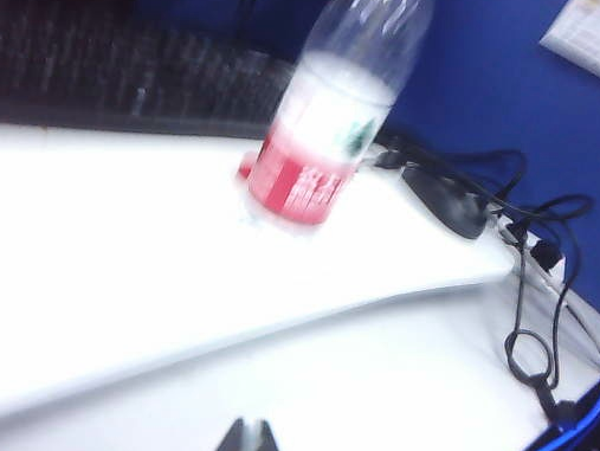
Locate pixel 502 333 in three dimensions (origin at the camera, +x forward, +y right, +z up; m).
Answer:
(0.471, 0.176, -0.094)

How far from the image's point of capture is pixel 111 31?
0.466 m

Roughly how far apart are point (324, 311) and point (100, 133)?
0.209 meters

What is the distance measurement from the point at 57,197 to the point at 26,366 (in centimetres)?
12.4

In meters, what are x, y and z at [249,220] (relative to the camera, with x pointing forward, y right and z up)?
(0.376, -0.036, 0.003)

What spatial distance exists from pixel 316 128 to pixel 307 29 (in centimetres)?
55.2

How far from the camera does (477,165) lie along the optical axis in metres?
0.749

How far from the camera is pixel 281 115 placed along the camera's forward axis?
1.085ft

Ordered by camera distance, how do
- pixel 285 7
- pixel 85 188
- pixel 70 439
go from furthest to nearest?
pixel 285 7 > pixel 85 188 > pixel 70 439

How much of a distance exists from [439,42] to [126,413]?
2.287 ft

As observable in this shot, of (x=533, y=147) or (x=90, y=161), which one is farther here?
(x=533, y=147)

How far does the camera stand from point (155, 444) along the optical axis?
25.7cm

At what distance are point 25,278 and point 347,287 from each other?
198mm

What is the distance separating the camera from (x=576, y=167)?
65.4 centimetres

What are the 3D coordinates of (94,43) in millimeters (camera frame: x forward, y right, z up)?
(439, -168, 149)

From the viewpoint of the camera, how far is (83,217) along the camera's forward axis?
1.033ft

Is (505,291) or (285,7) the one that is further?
(285,7)

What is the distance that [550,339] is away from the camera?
515 mm

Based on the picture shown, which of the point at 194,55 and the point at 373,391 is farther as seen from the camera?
the point at 194,55

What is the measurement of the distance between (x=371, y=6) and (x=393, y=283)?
0.659ft

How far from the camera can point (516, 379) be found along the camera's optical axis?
1.382 ft

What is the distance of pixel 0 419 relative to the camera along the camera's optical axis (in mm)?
231

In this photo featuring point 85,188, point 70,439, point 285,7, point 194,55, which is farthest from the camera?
point 285,7
